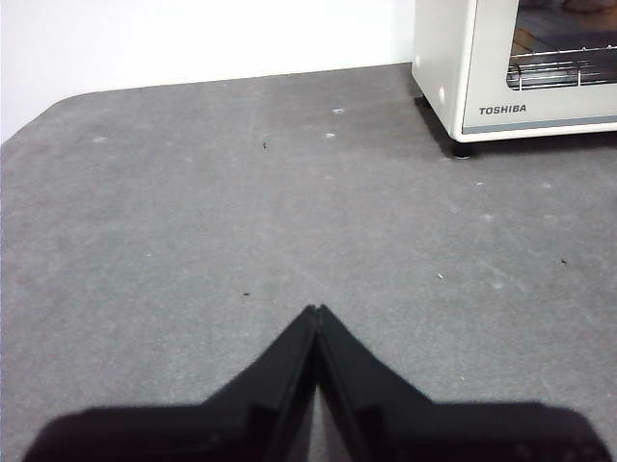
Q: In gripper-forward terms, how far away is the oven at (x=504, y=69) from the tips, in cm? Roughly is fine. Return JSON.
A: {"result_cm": 29}
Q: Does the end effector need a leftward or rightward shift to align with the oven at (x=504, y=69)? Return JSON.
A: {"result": "right"}
